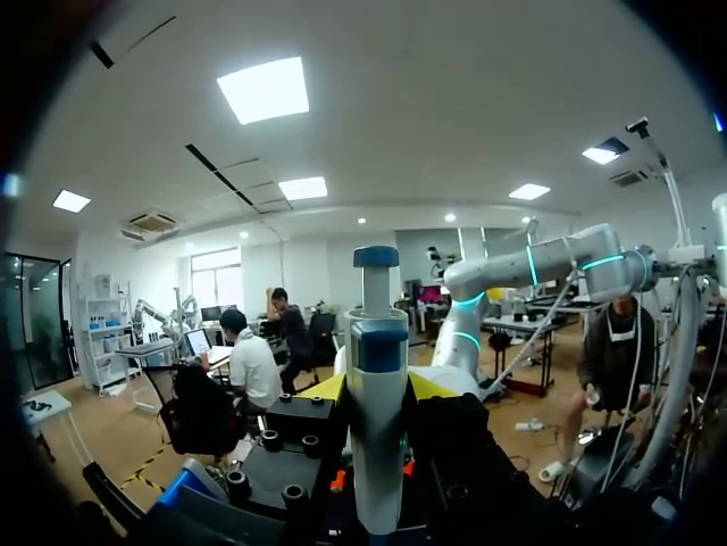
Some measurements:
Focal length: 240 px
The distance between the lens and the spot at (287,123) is 1.61 m.
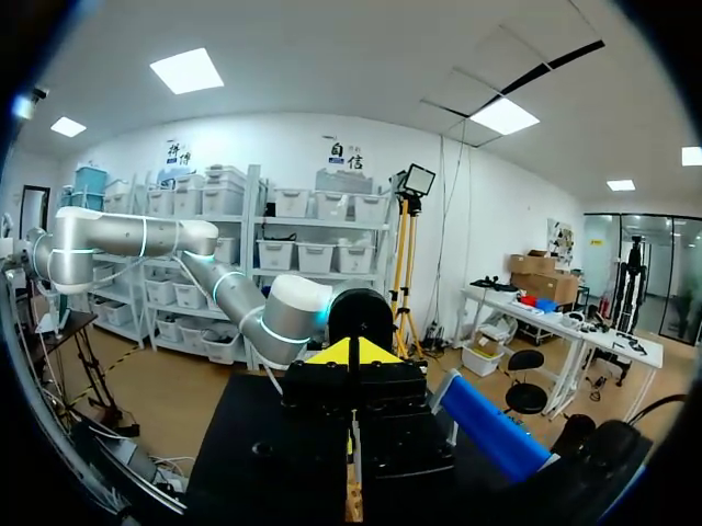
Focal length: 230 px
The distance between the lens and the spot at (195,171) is 1.99 m.
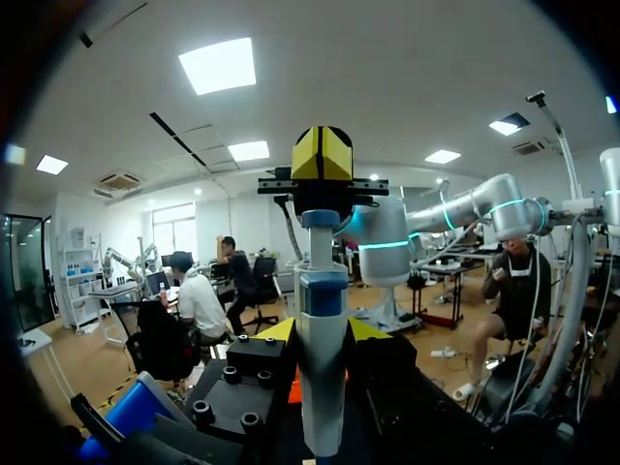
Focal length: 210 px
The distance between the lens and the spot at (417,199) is 5.91 m.
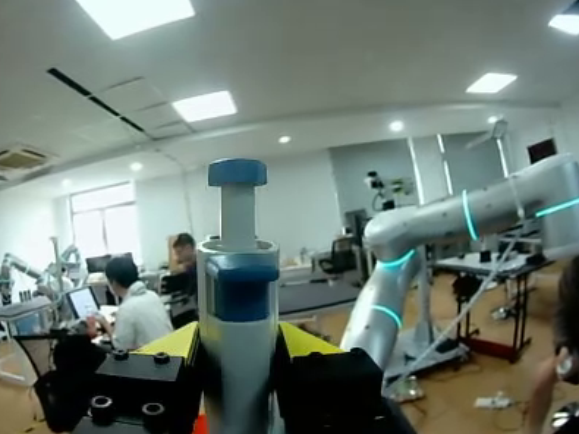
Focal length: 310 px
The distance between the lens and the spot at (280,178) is 5.45 m.
